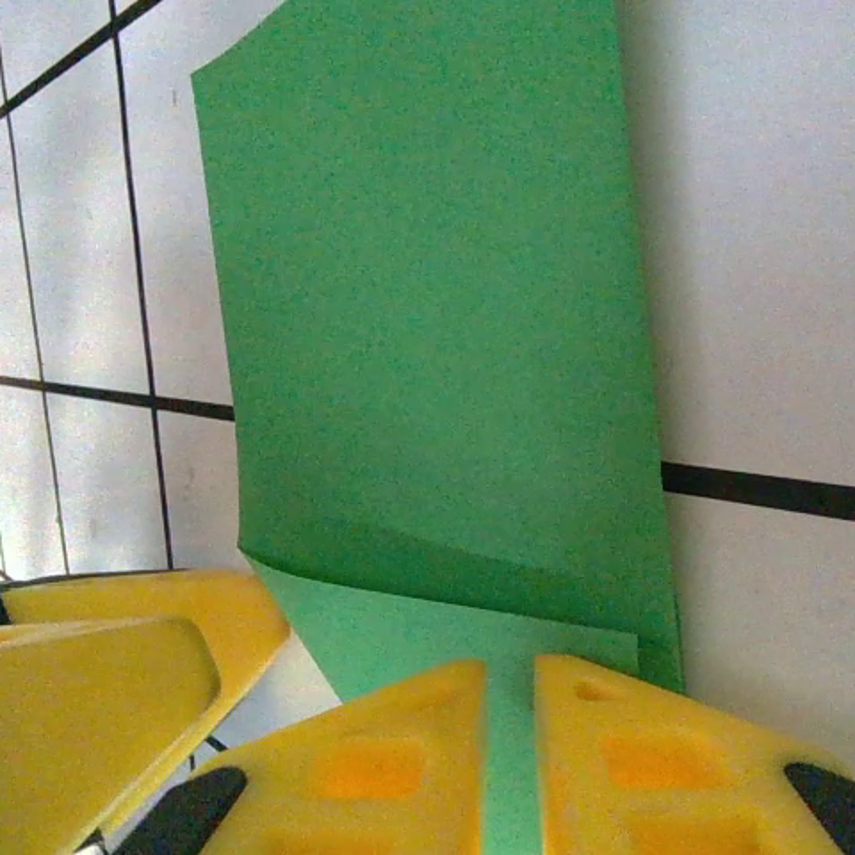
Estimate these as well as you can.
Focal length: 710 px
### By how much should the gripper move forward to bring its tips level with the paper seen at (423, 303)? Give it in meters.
0.045m

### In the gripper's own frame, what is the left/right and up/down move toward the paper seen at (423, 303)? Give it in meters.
left by 0.014m and up by 0.040m

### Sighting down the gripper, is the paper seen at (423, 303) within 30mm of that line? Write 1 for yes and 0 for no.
0

